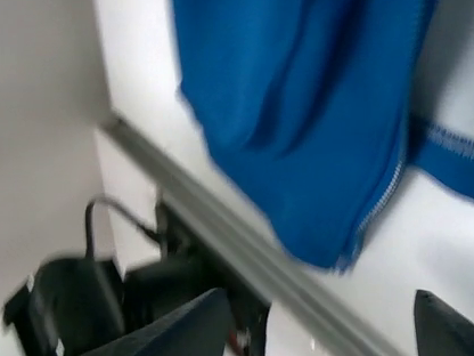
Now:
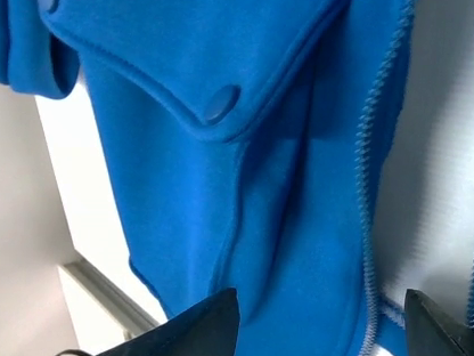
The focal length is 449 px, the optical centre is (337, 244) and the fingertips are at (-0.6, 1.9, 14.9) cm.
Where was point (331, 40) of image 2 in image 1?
out of view
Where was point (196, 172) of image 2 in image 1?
out of view
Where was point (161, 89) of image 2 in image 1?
out of view
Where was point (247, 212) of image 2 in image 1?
[309, 26]
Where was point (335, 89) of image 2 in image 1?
out of view
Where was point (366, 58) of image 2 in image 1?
out of view
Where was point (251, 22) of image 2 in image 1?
out of view
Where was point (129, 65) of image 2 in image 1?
out of view
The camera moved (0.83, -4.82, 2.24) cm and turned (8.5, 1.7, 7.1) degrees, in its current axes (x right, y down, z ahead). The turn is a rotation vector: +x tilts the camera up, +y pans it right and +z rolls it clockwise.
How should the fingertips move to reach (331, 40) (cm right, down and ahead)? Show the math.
Match in image 1: out of view, so can't triangulate
Estimated depth ≈ 14.0 cm
Right of the camera = (x - centre x) · depth / focal length = (331 - 337) · 14.0 / 449 = -0.2 cm
Down from the camera = (y - centre y) · depth / focal length = (40 - 244) · 14.0 / 449 = -6.4 cm
From the fingertips = (right, down, depth) - fingertips = (-0.2, -6.4, 14.0) - (-0.6, 1.9, 14.9) = (0.4, -8.3, -0.9) cm
Would the fingertips close on that exact spot? no
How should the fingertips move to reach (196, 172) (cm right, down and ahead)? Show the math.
Match in image 1: out of view, so can't triangulate
Estimated depth ≈ 19.7 cm
Right of the camera = (x - centre x) · depth / focal length = (196 - 337) · 19.7 / 449 = -6.2 cm
Down from the camera = (y - centre y) · depth / focal length = (172 - 244) · 19.7 / 449 = -3.2 cm
From the fingertips = (right, down, depth) - fingertips = (-6.2, -3.2, 19.7) - (-0.6, 1.9, 14.9) = (-5.6, -5.1, 4.8) cm
Would the fingertips close on that exact spot? no
